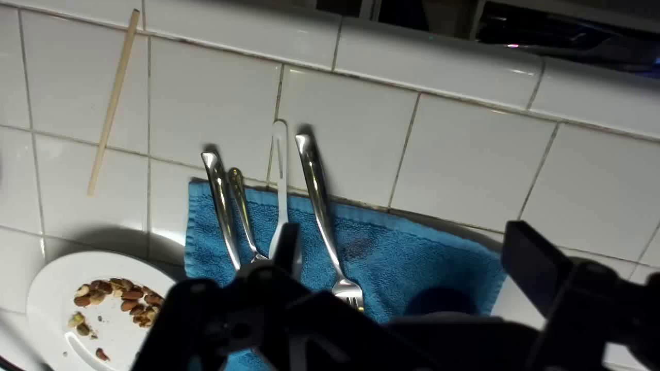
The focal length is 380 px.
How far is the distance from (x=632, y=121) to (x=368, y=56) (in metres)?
0.21

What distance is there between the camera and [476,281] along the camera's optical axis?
1.143 ft

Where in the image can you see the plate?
(49, 304)

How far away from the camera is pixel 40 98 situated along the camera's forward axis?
1.098 ft

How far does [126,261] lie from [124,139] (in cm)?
11.6

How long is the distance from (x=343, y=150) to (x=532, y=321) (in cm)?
24.5

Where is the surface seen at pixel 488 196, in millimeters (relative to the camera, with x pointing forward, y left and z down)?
(321, -132, 7)

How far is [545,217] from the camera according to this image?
1.056 ft

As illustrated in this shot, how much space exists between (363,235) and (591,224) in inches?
7.56

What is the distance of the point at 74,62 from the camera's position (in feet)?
1.05

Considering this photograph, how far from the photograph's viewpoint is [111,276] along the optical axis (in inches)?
14.94

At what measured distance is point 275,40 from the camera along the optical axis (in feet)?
0.97

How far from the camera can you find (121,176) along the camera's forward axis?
35.3 centimetres

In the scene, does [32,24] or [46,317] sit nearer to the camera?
[32,24]

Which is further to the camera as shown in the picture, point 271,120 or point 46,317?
point 46,317

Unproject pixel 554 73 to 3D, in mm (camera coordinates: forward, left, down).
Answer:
(282, -165, -86)

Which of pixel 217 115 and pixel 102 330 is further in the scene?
pixel 102 330

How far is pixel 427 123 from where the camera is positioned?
30.5 centimetres
